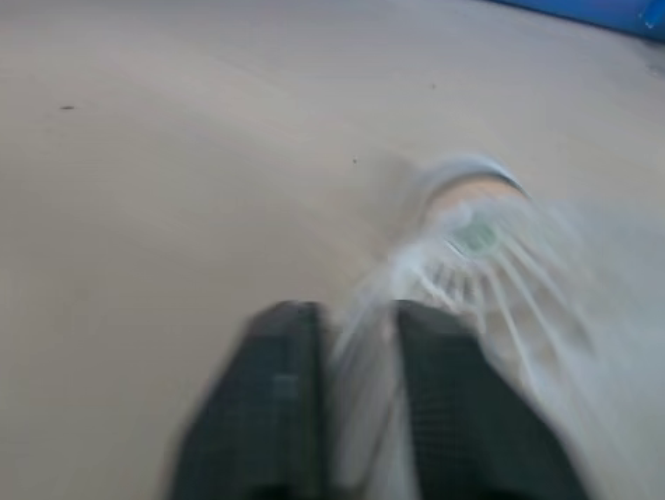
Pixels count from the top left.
Find the depth of the shuttlecock at (482,230). (in cm)
12.9 centimetres or so.

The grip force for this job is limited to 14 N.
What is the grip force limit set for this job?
14 N.

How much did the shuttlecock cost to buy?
The photo can't show what the shuttlecock cost.

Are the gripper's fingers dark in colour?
Yes, they are.

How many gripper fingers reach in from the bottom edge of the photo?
Two fingers.

